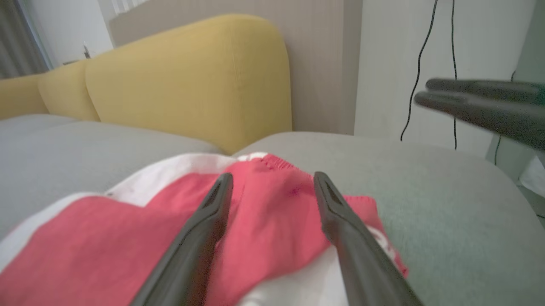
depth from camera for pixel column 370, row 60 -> Pixel column 370, row 60 sits about 84.8 centimeters away.
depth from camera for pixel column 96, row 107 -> Pixel column 96, row 107 sits about 116.2 centimeters away.
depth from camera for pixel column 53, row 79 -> Pixel column 53, row 79 sits about 135.5 centimeters away.
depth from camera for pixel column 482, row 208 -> Pixel column 482, row 208 sits about 23.8 centimeters away.
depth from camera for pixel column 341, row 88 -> Pixel column 341, row 88 sits about 71.9 centimeters away.
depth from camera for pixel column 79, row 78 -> Pixel column 79, row 78 sits about 112.5 centimeters away.
